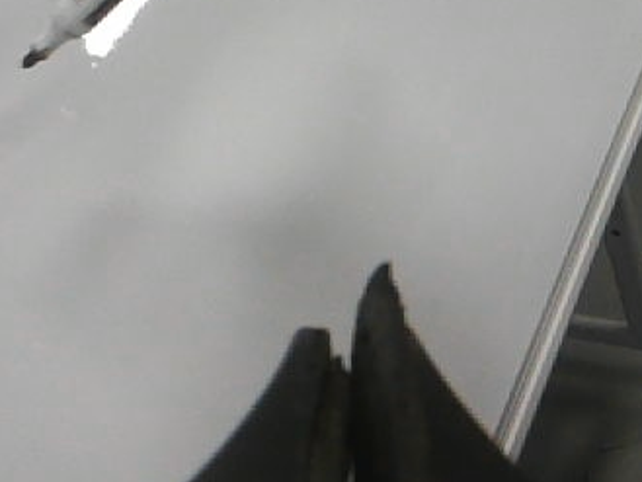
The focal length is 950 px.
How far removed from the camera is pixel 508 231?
0.53 metres

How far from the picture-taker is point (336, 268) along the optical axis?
464mm

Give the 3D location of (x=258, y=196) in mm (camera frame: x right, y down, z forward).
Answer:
(-30, -21, 454)

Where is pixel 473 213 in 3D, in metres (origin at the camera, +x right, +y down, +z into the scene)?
(0.082, -0.015, 0.515)

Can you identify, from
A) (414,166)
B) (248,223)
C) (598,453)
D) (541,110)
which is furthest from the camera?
(598,453)

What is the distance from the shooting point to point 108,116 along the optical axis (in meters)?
0.43

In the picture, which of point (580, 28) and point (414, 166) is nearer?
point (414, 166)

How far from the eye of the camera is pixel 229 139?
455 mm

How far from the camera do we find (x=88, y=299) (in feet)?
1.33

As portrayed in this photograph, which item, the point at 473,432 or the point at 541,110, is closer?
the point at 473,432

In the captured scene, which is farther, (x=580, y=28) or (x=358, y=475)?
(x=580, y=28)

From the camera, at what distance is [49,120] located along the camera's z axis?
41.8 centimetres

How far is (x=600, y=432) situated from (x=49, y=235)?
3.405 ft

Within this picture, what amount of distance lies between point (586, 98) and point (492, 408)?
0.21m

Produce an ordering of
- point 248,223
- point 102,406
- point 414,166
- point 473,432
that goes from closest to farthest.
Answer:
point 473,432, point 102,406, point 248,223, point 414,166

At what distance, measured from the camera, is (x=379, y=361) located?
10.8 cm

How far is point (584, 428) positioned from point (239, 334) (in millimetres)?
975

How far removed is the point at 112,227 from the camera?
41.9cm

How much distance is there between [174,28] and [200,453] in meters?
0.20

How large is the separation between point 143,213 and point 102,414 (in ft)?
0.29

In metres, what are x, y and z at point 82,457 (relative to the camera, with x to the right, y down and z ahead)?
(-0.094, 0.085, 0.390)

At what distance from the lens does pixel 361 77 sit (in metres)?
0.50

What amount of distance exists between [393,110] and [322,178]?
62mm
